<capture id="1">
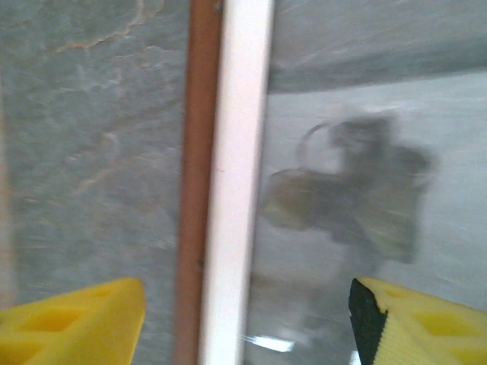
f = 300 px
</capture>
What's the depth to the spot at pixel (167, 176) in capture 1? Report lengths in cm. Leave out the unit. 18.8
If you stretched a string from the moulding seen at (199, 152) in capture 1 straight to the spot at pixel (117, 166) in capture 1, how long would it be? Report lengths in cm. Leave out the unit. 7.0
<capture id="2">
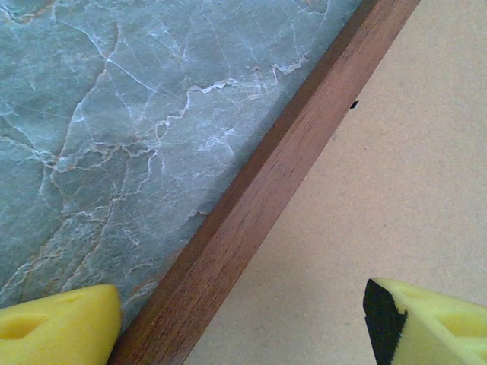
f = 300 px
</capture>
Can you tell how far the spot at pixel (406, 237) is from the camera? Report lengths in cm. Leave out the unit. 14.3
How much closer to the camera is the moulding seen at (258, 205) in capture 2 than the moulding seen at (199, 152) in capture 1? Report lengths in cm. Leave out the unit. 7.7
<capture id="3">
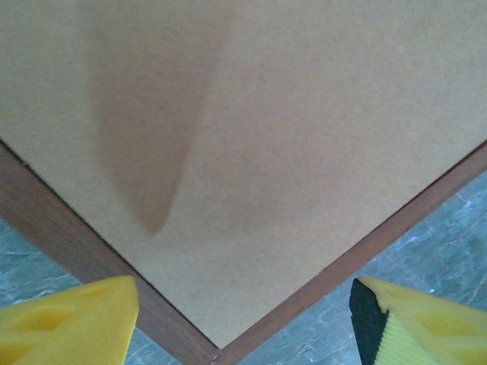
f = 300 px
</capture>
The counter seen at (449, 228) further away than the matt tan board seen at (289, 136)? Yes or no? Yes.
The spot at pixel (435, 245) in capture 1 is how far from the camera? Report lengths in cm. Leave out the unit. 13.5
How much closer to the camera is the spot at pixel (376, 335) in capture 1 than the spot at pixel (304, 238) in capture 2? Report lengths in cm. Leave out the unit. 4.4
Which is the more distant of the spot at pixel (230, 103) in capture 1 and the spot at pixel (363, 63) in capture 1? spot at pixel (230, 103) in capture 1
